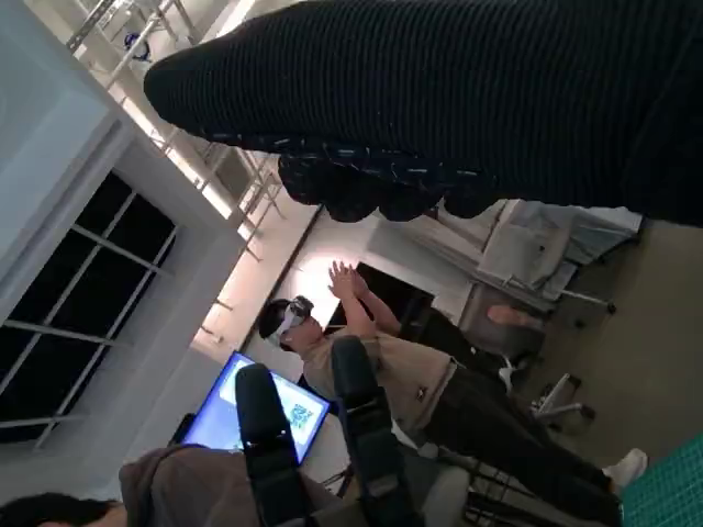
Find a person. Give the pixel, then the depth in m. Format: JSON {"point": [385, 373], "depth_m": 1.68}
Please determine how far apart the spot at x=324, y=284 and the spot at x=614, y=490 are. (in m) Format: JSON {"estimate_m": 3.28}
